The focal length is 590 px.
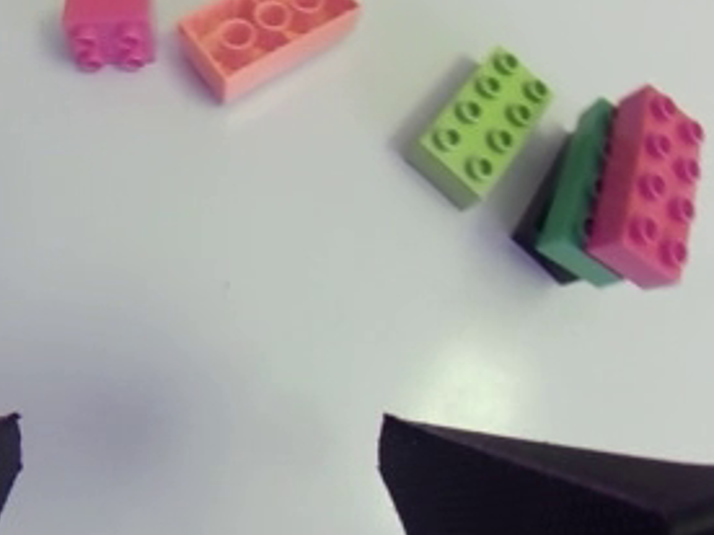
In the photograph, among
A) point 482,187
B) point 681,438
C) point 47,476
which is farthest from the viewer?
point 681,438

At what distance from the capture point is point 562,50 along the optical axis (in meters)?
0.259

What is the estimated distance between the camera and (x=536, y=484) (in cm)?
7.1

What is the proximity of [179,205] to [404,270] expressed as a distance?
8.5 cm

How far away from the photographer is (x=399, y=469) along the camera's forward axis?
112 millimetres

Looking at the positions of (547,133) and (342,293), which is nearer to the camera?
(342,293)

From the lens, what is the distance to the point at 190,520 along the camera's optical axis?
18.3cm

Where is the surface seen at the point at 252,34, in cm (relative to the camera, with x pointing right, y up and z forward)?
(-3.4, 8.3, 19.7)

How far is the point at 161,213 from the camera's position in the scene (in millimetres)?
199

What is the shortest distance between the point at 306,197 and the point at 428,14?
0.343ft

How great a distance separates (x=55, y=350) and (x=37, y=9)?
14.2 centimetres

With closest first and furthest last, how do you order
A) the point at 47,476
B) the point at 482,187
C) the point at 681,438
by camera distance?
1. the point at 47,476
2. the point at 482,187
3. the point at 681,438

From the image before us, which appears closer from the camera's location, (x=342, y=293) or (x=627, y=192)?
(x=627, y=192)

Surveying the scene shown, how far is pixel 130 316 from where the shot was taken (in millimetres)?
190

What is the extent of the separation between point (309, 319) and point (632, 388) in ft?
0.484

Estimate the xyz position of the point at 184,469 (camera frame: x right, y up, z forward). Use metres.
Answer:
(-0.056, -0.069, 0.185)

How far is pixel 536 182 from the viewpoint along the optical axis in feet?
0.788

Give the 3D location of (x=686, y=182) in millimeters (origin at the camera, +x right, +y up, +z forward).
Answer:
(117, 29, 182)

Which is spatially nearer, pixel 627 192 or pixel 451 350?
pixel 627 192

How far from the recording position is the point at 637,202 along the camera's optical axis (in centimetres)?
17.5

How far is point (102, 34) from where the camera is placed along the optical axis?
18.1 cm

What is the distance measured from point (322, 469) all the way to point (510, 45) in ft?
0.645

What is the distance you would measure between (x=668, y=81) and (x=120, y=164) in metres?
0.277
